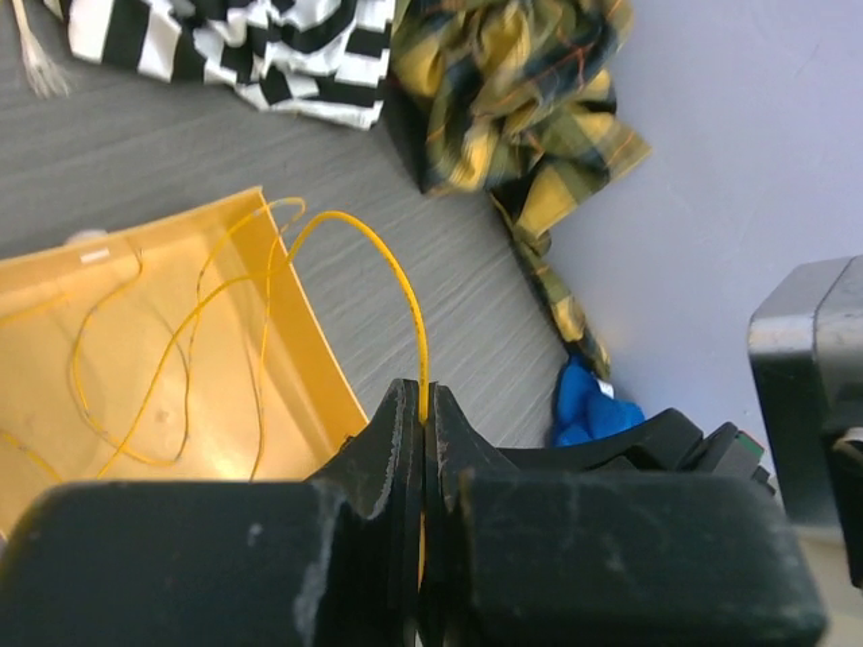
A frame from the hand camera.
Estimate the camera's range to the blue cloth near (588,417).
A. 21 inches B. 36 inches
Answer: A
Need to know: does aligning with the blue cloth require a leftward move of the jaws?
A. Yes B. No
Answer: B
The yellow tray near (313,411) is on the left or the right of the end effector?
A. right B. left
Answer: B
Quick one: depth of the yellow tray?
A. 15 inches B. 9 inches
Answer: A
